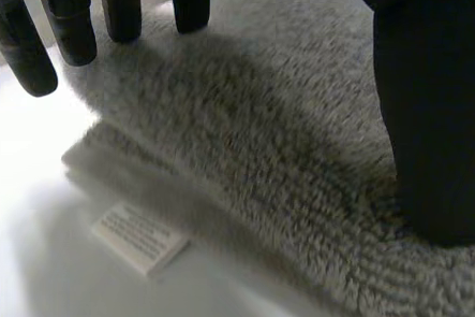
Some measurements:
Input: To grasp the white label, what opening width is needed?
(A) 0.044 m
(B) 0.027 m
Output: (A)
Input: Depth of the white label from the viewer?
(A) 0.084 m
(B) 0.360 m
(C) 0.174 m
Output: (B)
